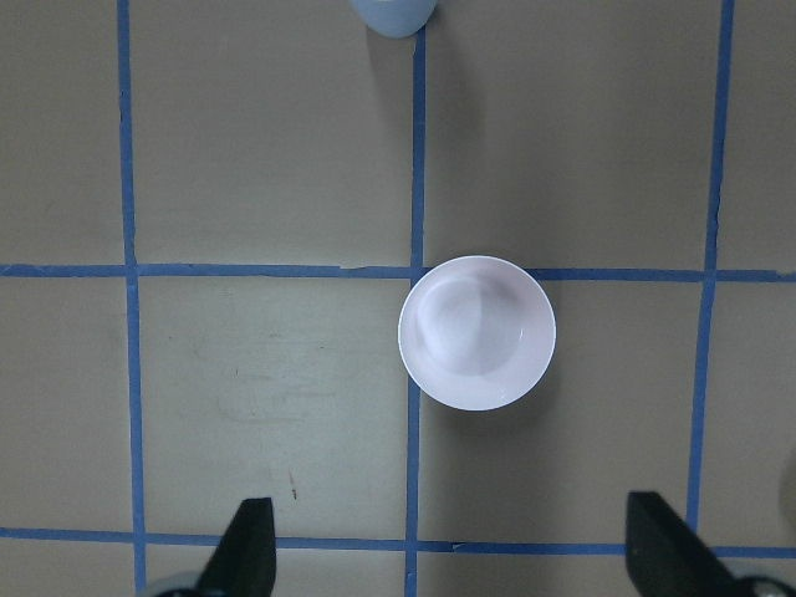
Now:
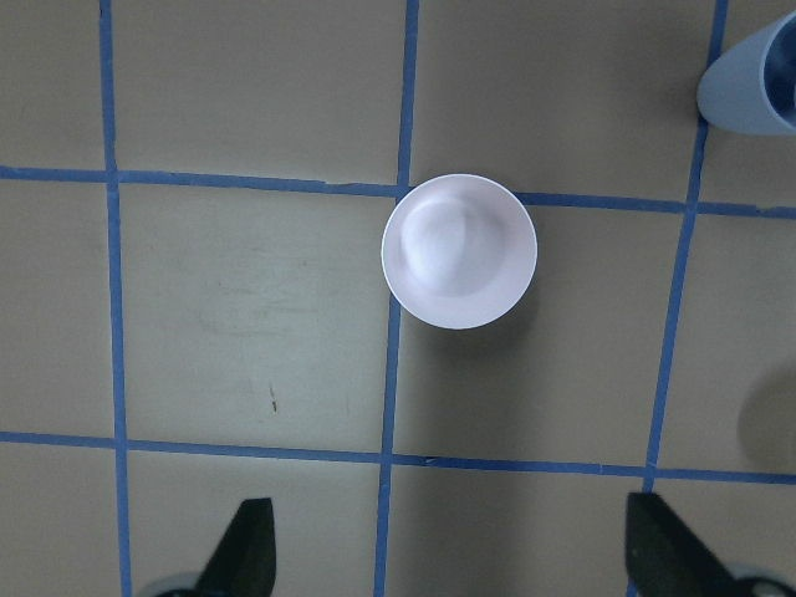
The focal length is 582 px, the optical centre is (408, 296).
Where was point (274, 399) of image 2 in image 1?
[294, 487]
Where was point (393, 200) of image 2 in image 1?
[408, 282]
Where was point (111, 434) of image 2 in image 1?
[130, 528]
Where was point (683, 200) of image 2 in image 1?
[701, 269]
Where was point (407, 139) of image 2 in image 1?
[419, 222]
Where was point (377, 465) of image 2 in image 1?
[402, 553]
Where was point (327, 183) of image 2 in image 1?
[342, 268]
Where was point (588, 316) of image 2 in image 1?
[612, 390]
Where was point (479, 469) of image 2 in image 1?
[508, 554]
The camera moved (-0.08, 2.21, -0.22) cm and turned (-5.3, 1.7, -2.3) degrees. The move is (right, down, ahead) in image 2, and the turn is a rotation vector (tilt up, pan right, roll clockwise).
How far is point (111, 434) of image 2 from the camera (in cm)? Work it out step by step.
In image 1: (130, 528)
Lens distortion: small
With the camera's turn undone = (130, 528) rotated by (5.3, -1.7, 2.3) degrees = (110, 459)
Parallax in y = 459 − 434 = 25 px
Pixels from centre = 459 − 296 = 163 px
Depth = (focal length × move down − pixels from centre × move ahead) / parallax = (582 × 2.21 − 163 × (-0.22)) / 25 = (1286.22 − (-35.86)) / 25 = 1322.08 / 25 = 52.9 cm
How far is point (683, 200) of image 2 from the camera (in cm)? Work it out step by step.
In image 1: (701, 269)
Lens distortion: small
With the camera's turn undone = (701, 269) rotated by (5.3, -1.7, 2.3) degrees = (684, 227)
Parallax in y = 227 − 200 = 27 px
Pixels from centre = 227 − 296 = -69 px
Depth = (focal length × move down − pixels from centre × move ahead) / parallax = (582 × 2.21 − (-69) × (-0.22)) / 27 = (1286.22 − 15.18) / 27 = 1271.04 / 27 = 47.1 cm
